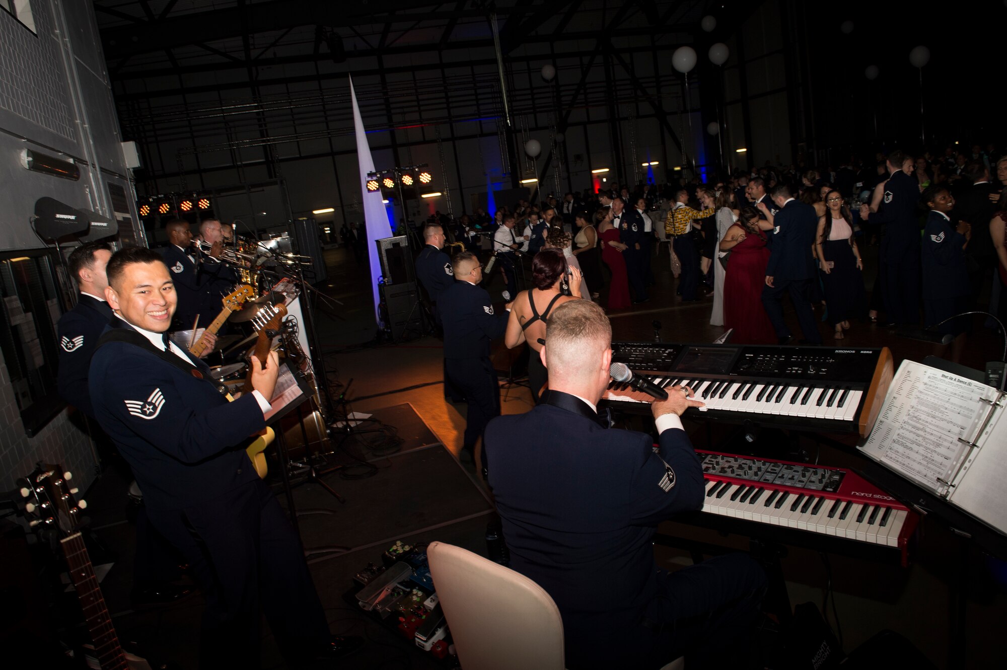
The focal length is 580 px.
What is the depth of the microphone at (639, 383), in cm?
213.1
